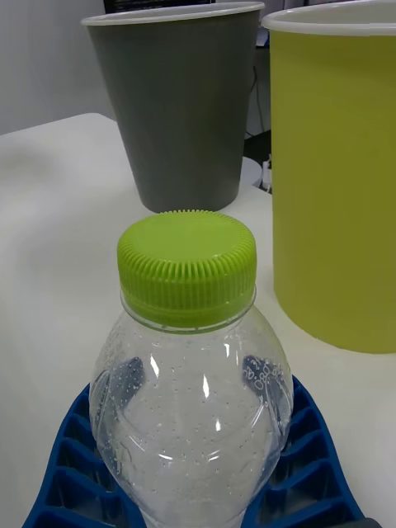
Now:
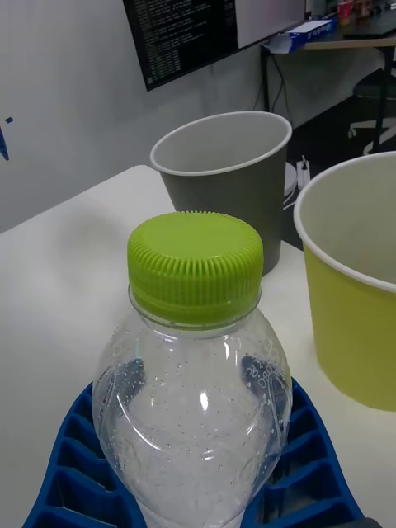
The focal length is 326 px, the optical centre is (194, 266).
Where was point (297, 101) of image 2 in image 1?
[268, 104]
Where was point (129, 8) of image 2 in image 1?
out of view
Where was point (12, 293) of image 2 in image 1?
out of view
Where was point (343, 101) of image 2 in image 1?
hidden
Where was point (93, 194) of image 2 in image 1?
[31, 133]
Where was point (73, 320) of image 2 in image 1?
out of view
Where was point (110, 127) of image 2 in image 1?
[70, 92]
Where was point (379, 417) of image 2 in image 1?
[355, 361]
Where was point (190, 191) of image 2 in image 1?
[129, 56]
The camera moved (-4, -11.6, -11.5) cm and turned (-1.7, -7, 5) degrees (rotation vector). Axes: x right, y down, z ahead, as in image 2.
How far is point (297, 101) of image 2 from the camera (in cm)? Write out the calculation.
Match in image 1: (268, 104)
Lens distortion: small
Without the rotation = (268, 104) rotated by (1.7, 7, -5) degrees = (297, 78)
Shift in y = 78 − 101 = -23 px
Pixels from centre = 78 − 266 = -188 px
Depth = (focal length × move down − pixels from centre × move ahead) / shift = (326 × (-11.6) − (-188) × (-11.5)) / (-23) = (-3781.6 − 2162) / (-23) = -5943.6 / (-23) = 258.4 cm
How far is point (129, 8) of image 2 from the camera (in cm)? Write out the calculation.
Match in image 1: out of view, so can't triangulate
Depth by eye ≈ 131.8 cm
